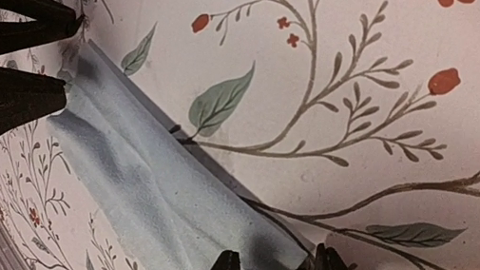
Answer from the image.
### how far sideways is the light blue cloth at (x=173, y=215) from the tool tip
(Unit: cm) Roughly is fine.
left by 4 centimetres

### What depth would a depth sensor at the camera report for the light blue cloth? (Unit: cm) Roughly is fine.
12 centimetres

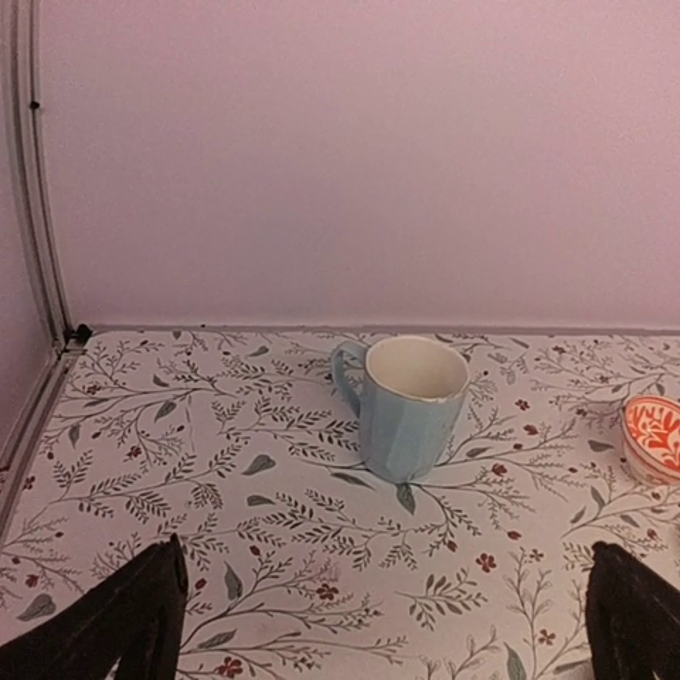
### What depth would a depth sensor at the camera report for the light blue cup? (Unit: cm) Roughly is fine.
34 centimetres

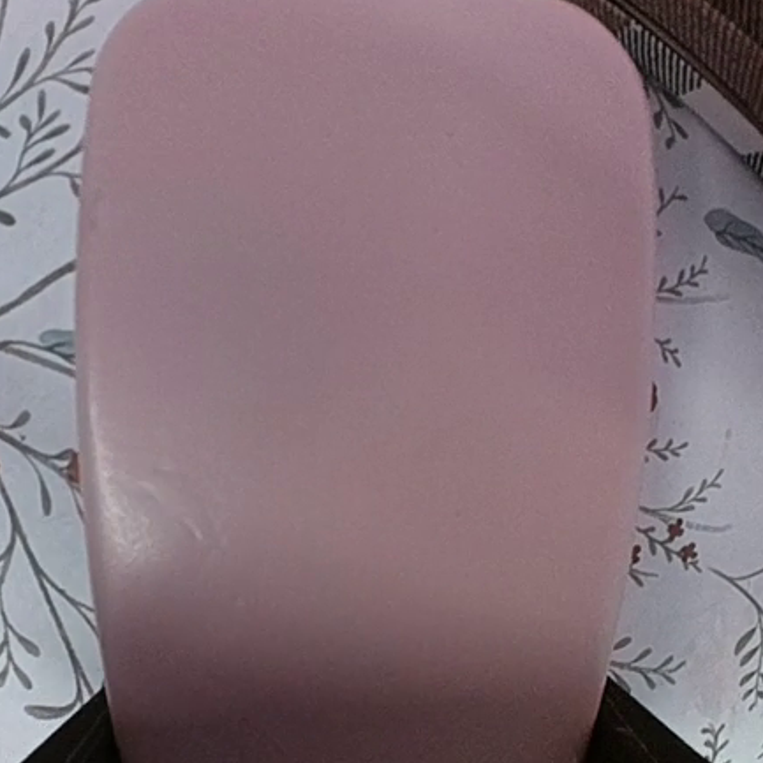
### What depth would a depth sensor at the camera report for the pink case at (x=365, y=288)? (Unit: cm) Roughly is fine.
6 centimetres

